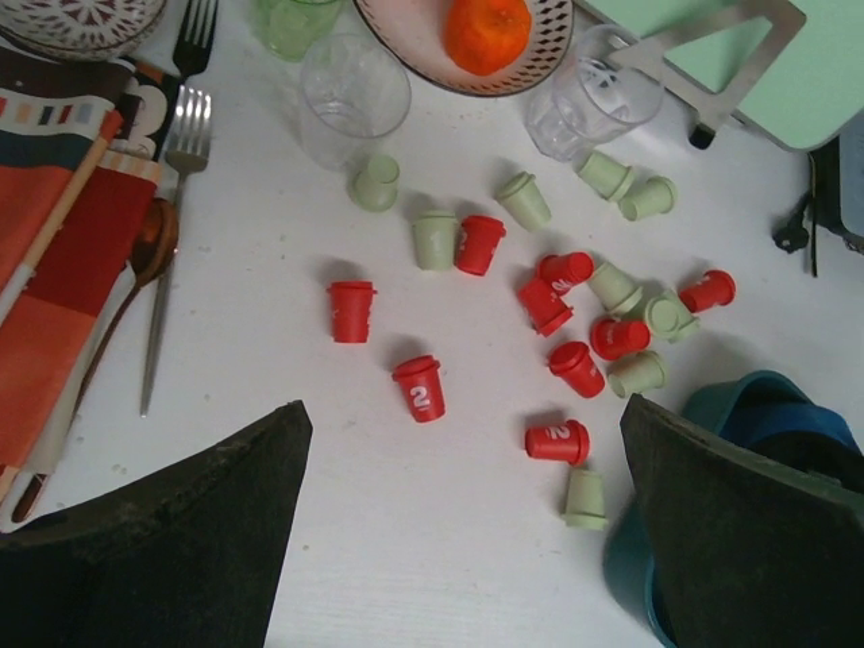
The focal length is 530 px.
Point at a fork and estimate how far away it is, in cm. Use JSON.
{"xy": [193, 47], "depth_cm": 37.8}
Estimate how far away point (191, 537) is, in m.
0.083
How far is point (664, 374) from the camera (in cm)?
44.6
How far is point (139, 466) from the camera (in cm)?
33.7
